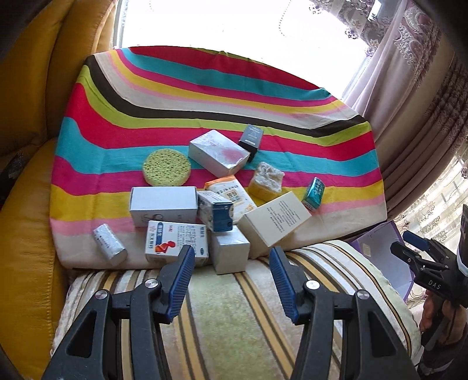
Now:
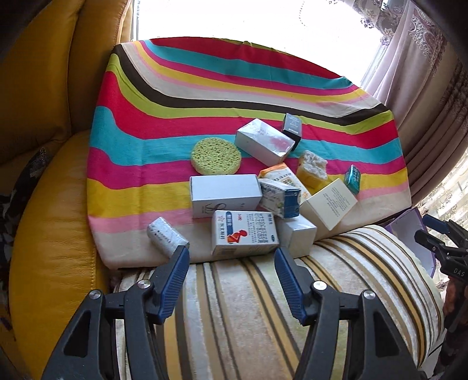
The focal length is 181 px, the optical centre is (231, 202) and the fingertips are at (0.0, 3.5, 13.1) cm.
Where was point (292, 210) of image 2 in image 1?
[223, 224]
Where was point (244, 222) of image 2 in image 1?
[174, 233]
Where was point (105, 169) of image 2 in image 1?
[67, 177]
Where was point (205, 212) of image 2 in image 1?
[145, 222]
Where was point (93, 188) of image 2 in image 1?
[55, 193]
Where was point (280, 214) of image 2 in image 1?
[211, 227]
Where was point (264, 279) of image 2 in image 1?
[189, 292]
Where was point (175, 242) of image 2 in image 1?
[112, 247]
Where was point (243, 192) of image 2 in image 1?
[180, 204]
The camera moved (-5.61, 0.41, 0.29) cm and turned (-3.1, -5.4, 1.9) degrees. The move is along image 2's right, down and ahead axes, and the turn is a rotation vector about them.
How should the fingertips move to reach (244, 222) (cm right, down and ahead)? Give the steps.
Match in image 1: (174, 233)
Lens distortion: small
Corrected for the turn = (174, 233) rotated by (3.1, 5.4, -1.9) degrees = (193, 224)
Shift in x = 193 - 244 = -51 px
Pixels from centre = 193 - 231 = -38 px
Depth = (focal length * move right - pixels from centre * move ahead) / shift = (181 * (-5.61) - (-38) * 0.29) / (-51) = (-1015.41 - (-11.02)) / (-51) = -1004.39 / (-51) = 19.7 cm
Right of the camera = (x - centre x) * depth / focal length = (244 - 231) * 19.7 / 181 = 1.4 cm
Down from the camera = (y - centre y) * depth / focal length = (222 - 202) * 19.7 / 181 = 2.2 cm
From the fingertips = (right, down, depth) - fingertips = (1.4, 2.2, 19.7) - (0.0, 3.5, 13.1) = (1.4, -1.3, 6.6) cm
Between the fingers? no
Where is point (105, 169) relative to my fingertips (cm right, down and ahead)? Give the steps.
Match in image 1: (67, 177)
Lens distortion: too large to triangulate
Depth ~ 20.5 cm
Right of the camera ~ -17.5 cm
Down from the camera ~ -4.5 cm
From the fingertips = (right, down, depth) - fingertips = (-17.5, -4.5, 20.5) - (0.0, 3.5, 13.1) = (-17.5, -8.0, 7.4) cm
Between the fingers? no
